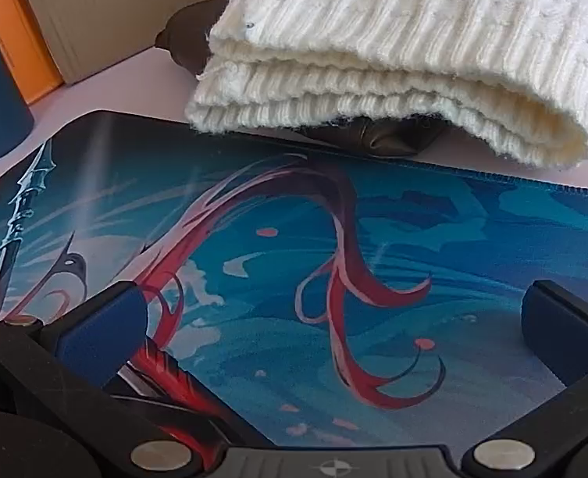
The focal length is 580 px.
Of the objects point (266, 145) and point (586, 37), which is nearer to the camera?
point (586, 37)

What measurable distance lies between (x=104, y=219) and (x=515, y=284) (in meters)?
0.184

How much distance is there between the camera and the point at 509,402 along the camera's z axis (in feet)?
0.445

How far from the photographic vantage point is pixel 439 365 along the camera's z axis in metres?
0.152

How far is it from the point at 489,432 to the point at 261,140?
0.585 ft

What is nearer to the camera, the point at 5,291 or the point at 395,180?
the point at 395,180

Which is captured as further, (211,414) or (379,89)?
(379,89)

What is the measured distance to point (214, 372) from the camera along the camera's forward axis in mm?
175

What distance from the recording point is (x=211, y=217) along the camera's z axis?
0.776 ft

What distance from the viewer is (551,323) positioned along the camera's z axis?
116 mm

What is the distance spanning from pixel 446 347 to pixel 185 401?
0.078 m

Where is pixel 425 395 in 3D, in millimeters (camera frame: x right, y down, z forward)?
(34, 42, 146)

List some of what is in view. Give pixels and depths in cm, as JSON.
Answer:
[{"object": "mat", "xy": [429, 244], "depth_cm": 18.7}]

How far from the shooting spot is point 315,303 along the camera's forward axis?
18.4cm

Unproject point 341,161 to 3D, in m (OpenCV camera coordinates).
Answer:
(0.019, -0.032, 0.237)

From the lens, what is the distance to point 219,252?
21.8 cm

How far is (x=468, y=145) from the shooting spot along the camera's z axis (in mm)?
217

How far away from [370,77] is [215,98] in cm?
6.5
